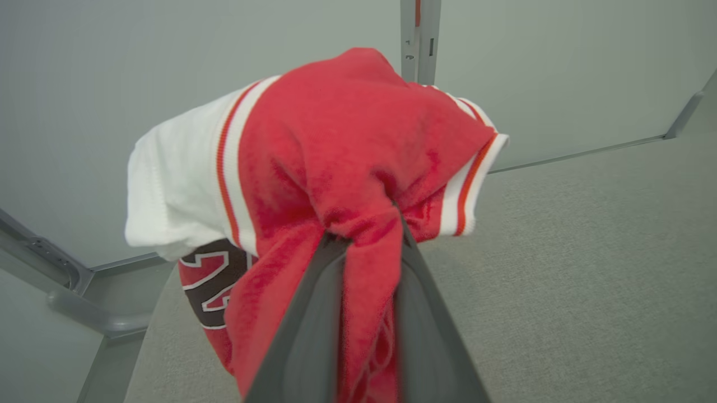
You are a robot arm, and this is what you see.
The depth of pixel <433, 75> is 61.3 cm.
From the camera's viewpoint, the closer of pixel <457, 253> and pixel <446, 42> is pixel <457, 253>.
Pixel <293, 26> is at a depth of 50.1 cm.
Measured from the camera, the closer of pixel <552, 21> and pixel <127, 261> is pixel <552, 21>.
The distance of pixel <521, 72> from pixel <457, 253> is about 54.2 cm.
